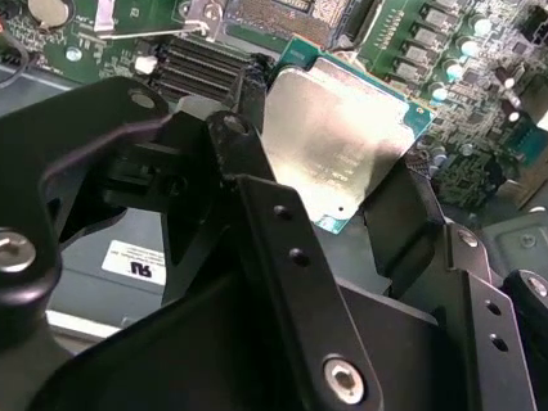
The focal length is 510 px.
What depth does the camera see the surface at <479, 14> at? 0.243m.
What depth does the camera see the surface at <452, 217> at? 0.323m.
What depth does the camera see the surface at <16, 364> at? 0.064m.
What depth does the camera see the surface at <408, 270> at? 0.124m.
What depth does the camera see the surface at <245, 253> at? 0.083m.
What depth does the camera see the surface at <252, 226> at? 0.083m.
